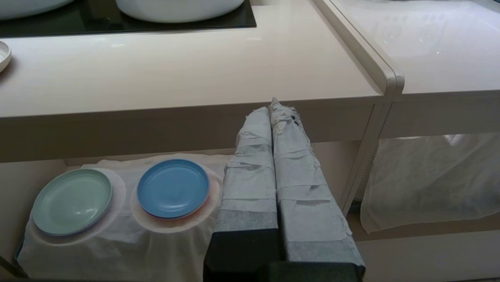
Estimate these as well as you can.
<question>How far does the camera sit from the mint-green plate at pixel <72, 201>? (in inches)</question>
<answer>30.5 in</answer>
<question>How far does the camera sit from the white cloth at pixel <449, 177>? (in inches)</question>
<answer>30.1 in</answer>
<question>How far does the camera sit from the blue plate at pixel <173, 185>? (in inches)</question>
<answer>31.9 in</answer>
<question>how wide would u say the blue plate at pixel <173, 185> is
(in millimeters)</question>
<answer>193 mm</answer>
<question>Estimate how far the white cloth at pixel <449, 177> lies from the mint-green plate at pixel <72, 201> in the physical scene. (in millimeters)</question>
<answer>1008 mm</answer>
